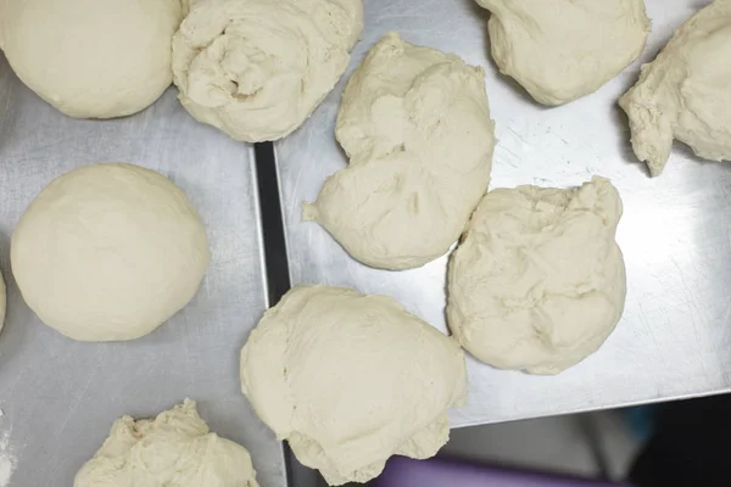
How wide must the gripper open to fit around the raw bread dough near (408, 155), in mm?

136

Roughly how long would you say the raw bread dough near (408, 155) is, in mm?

195

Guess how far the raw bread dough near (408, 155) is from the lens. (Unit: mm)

890

